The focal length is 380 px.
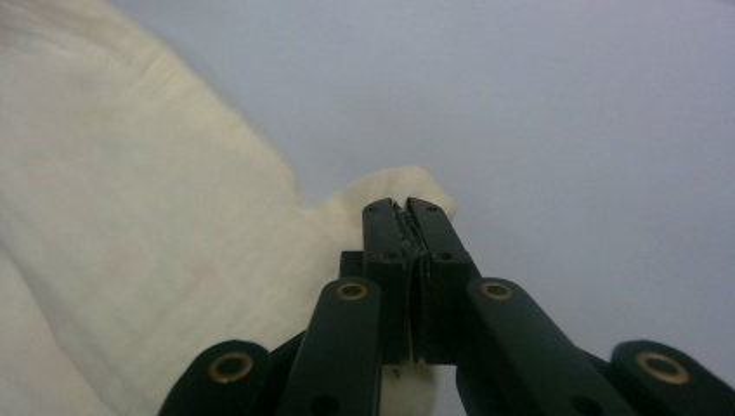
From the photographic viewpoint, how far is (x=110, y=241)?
15.7 centimetres

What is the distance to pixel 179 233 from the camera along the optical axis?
0.527 feet

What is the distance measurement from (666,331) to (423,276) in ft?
0.361

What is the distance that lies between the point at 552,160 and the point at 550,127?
0.019m

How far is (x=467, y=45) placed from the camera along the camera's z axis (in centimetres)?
19.8

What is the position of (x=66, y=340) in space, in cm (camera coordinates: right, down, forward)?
(-10.2, 4.5, 12.7)

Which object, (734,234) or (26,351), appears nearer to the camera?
(26,351)

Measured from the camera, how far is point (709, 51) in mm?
195

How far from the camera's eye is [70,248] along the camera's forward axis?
154 mm

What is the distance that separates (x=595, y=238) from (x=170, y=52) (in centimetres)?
21.9

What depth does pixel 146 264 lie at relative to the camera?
15.0cm

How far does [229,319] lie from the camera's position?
13.2 cm

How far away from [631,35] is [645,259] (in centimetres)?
13.1

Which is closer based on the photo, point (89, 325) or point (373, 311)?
point (373, 311)

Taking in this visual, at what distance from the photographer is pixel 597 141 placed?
0.169m

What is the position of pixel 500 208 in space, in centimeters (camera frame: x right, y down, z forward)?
(5.5, 0.1, 15.4)

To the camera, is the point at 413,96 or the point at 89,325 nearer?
the point at 89,325

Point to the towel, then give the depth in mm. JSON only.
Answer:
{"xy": [130, 189], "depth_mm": 169}
